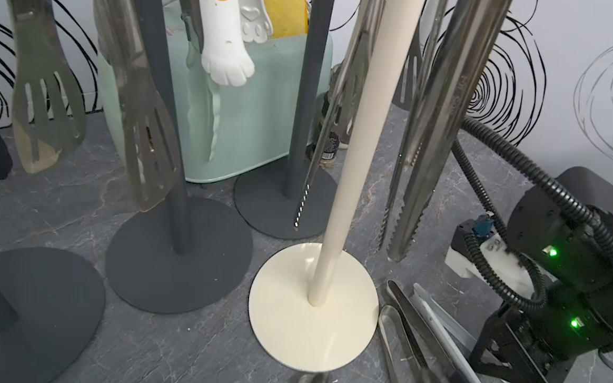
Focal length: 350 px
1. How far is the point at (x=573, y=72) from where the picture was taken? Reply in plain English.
The point at (x=573, y=72) appears at a camera distance of 55.3 centimeters.
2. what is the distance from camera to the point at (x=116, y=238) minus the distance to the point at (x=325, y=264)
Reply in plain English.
Measured from the camera, the point at (x=116, y=238) sits behind the point at (x=325, y=264) by 6.9 centimeters.
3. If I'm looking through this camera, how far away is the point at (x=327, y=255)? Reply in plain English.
The camera sees the point at (x=327, y=255) at a depth of 34.0 centimeters.
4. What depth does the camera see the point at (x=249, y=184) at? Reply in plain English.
The range from the camera to the point at (x=249, y=184) is 48.8 centimeters.
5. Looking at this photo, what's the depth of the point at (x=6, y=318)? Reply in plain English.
The picture puts the point at (x=6, y=318) at a depth of 34.3 centimeters.
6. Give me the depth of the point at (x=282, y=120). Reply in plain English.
The distance from the camera to the point at (x=282, y=120) comes out to 46.9 centimeters.
